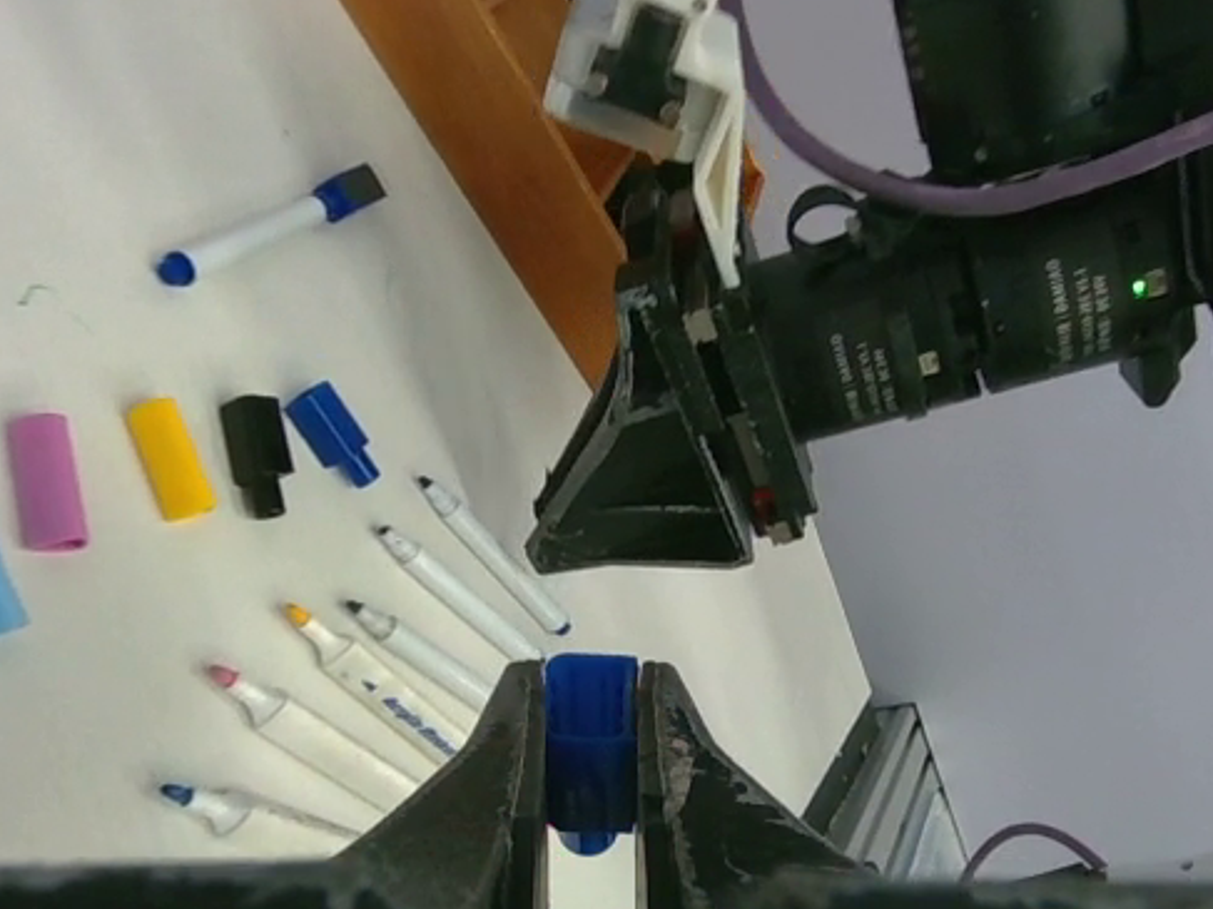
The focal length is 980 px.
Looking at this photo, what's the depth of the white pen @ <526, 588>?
36.9 centimetres
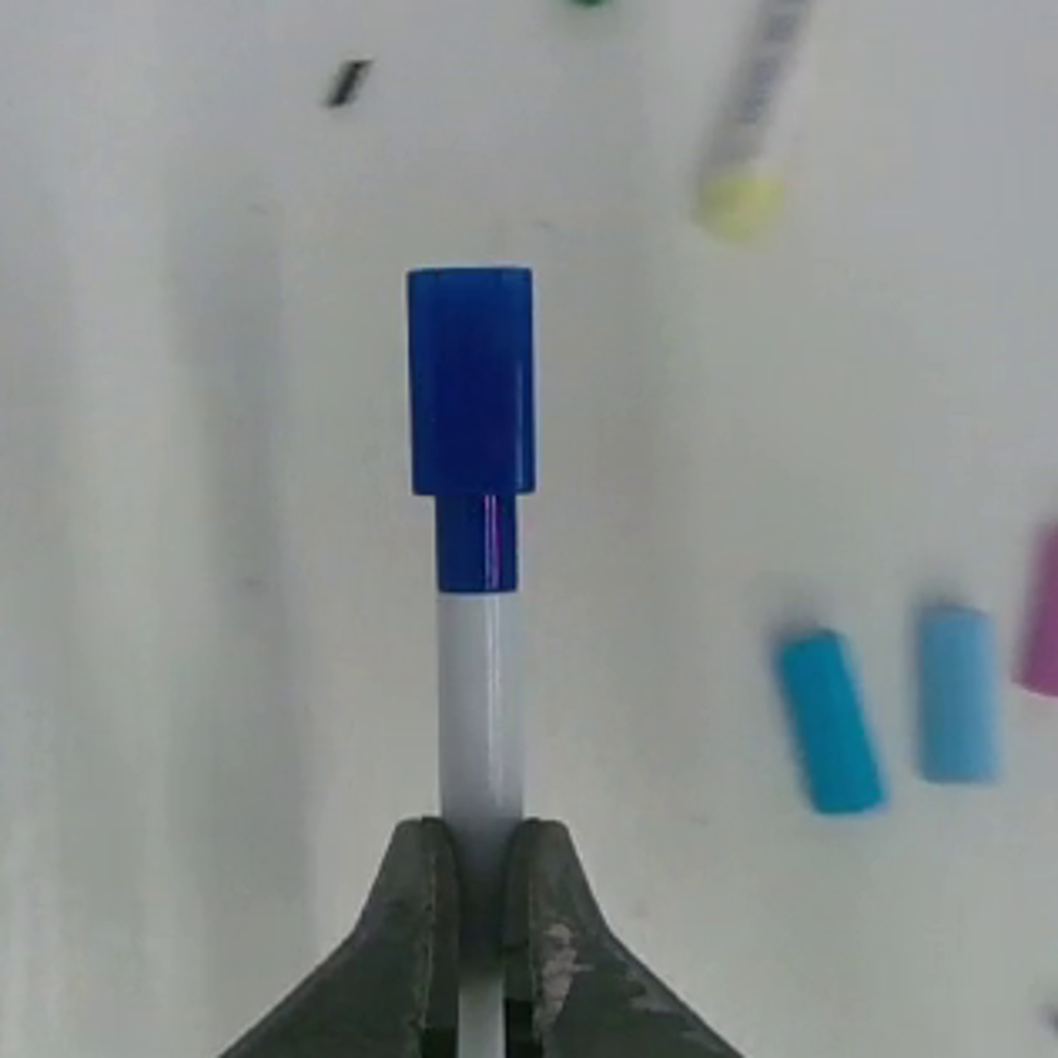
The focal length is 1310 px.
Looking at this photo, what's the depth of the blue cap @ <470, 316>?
11.9 centimetres
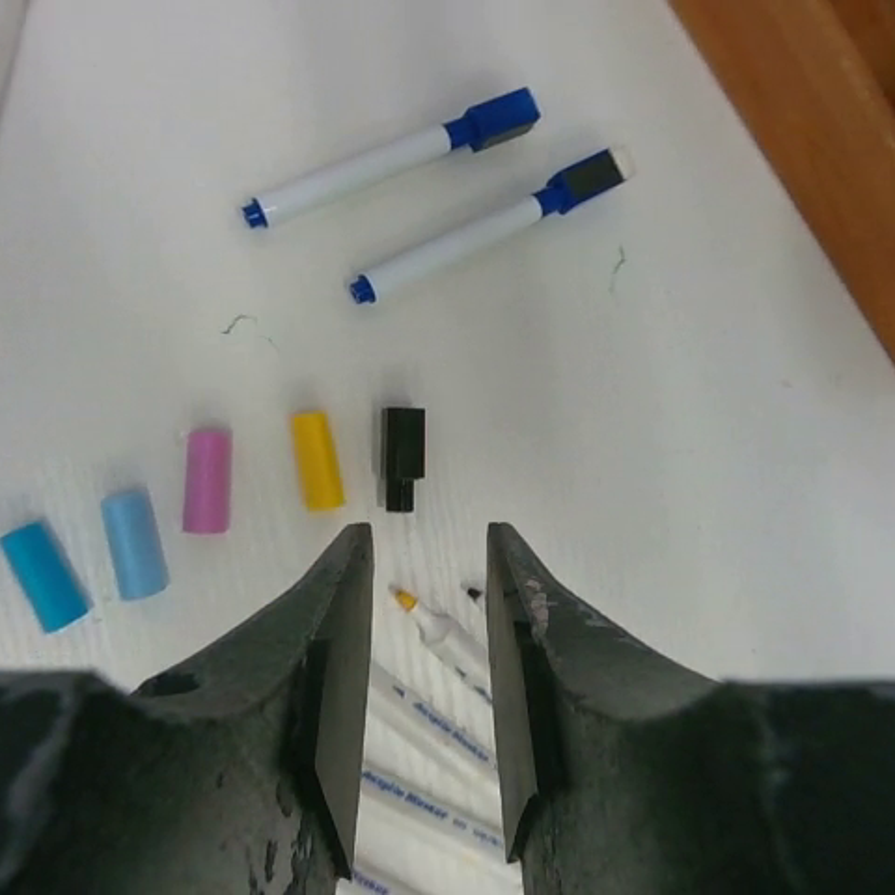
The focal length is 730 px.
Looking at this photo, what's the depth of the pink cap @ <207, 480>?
21.4 centimetres
